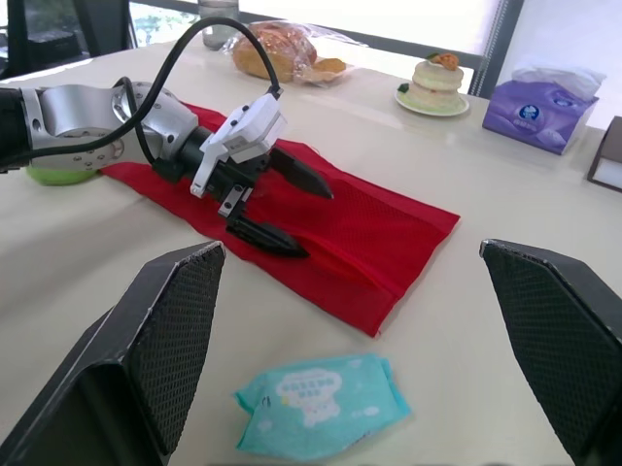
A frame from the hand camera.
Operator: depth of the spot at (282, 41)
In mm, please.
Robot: The camera is 629 millimetres from the spot at (282, 41).
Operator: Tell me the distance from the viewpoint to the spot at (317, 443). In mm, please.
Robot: I'd estimate 207 millimetres.
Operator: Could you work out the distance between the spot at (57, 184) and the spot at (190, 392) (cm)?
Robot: My estimate is 42.5 centimetres.
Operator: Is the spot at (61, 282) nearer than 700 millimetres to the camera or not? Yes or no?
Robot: Yes
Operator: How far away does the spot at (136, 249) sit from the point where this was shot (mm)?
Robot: It's roughly 338 millimetres from the lens.
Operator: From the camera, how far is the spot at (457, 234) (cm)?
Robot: The depth is 36.2 centimetres.
